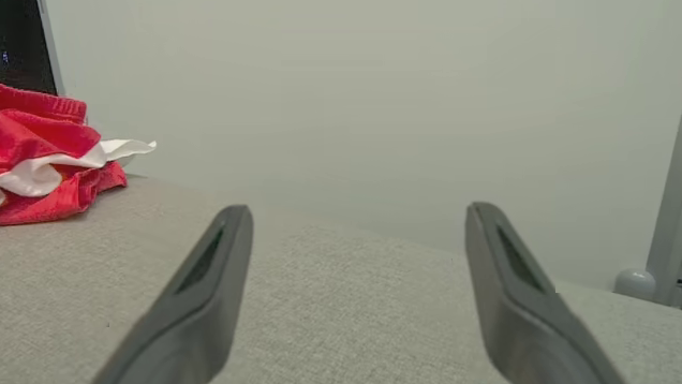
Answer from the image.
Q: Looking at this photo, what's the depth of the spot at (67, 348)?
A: around 263mm
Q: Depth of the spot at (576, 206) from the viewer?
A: around 582mm
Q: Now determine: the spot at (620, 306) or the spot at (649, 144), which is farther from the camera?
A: the spot at (649, 144)
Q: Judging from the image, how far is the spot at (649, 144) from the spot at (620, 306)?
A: around 279mm
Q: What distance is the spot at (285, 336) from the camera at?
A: around 269mm
